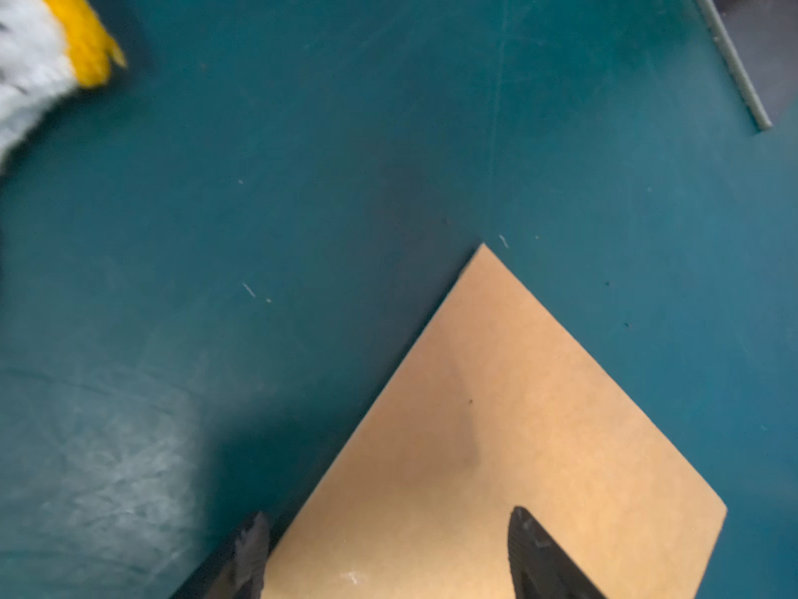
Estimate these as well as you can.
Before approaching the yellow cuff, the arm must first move 68 millimetres left and 107 millimetres up.
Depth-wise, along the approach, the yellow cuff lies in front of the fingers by 34 millimetres.
